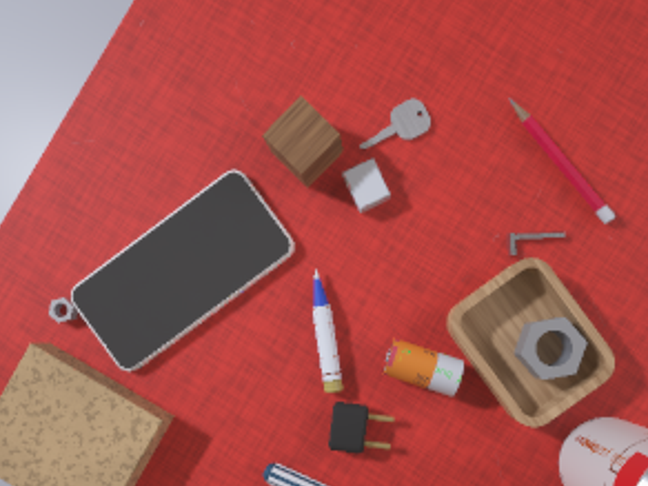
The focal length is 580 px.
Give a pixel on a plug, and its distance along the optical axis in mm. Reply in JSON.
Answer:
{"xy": [353, 427], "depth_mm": 382}

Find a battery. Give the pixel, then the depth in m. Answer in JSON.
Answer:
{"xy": [424, 367], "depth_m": 0.376}

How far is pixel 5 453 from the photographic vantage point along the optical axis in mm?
392

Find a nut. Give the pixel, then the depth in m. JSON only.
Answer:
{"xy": [567, 356], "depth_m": 0.378}

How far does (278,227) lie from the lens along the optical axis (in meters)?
0.417

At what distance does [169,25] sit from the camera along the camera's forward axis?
45.6 centimetres

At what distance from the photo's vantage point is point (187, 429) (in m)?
0.408

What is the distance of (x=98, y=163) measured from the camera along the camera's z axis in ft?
1.459

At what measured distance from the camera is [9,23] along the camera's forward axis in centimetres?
122.4

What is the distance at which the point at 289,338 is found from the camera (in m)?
0.412

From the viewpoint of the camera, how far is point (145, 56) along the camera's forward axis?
45.4cm

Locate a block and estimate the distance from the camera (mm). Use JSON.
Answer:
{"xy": [367, 185], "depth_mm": 411}

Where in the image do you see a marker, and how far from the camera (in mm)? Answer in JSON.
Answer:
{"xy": [325, 340], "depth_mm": 397}

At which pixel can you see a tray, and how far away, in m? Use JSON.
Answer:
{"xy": [502, 336], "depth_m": 0.397}
